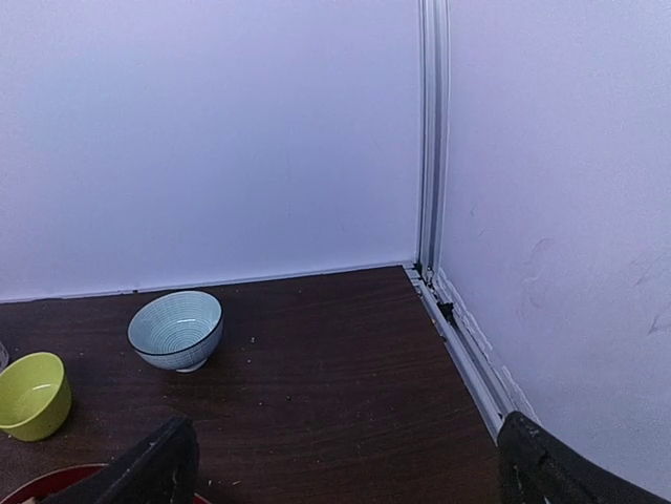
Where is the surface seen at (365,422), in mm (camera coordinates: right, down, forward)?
(23, 159, 302)

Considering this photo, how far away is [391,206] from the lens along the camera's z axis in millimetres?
538

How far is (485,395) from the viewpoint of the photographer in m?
0.320

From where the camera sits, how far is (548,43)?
22.4 centimetres

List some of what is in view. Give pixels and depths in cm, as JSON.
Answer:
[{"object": "blue bowl", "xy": [176, 329], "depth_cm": 38.1}]

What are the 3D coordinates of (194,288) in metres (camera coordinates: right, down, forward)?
(-0.229, 0.060, 0.525)

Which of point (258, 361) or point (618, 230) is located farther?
point (258, 361)

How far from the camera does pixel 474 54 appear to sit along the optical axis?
1.141ft

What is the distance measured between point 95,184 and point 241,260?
0.265 meters

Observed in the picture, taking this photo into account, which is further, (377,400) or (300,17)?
(300,17)

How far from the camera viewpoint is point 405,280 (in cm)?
50.9

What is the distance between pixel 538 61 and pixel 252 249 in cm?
45.3

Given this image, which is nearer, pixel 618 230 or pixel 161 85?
pixel 618 230

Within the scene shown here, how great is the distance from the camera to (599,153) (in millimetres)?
200

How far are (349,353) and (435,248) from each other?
0.245 m

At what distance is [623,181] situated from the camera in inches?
7.16

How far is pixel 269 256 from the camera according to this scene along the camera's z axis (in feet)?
1.794

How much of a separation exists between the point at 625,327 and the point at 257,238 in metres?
0.476
